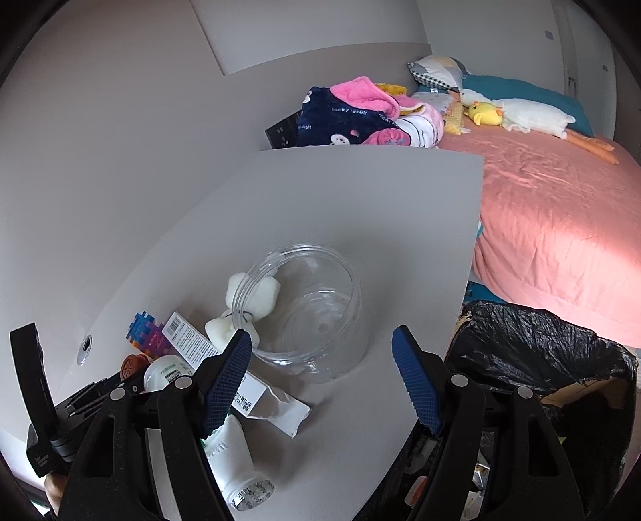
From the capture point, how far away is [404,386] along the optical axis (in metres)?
0.14

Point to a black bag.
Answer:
(541, 348)

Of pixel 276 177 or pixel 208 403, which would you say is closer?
pixel 208 403

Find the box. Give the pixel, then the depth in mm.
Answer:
(188,340), 185 mm

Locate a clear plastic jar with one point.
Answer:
[312,312]

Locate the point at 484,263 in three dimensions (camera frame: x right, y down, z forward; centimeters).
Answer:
(55.4, -2.1, 70.2)

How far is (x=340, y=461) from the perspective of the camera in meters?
0.12

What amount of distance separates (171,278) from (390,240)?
0.951 ft

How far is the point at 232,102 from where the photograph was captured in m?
0.43

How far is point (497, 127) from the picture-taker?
87.8cm

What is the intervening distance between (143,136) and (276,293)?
0.41 metres

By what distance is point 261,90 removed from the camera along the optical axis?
0.48 meters

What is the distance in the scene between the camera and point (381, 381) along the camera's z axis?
0.489 feet

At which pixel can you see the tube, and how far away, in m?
(236, 453), 0.109 m

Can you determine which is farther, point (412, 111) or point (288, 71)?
point (412, 111)

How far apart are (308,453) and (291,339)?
0.300 ft

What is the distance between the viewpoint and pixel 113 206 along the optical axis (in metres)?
0.31

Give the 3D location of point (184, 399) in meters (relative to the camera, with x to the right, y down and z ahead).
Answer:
(-0.045, 0.043, 0.064)

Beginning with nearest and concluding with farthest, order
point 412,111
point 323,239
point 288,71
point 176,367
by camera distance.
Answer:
1. point 176,367
2. point 323,239
3. point 288,71
4. point 412,111

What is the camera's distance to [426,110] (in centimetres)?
69.5

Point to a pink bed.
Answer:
[561, 224]

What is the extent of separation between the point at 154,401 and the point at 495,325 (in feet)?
1.05
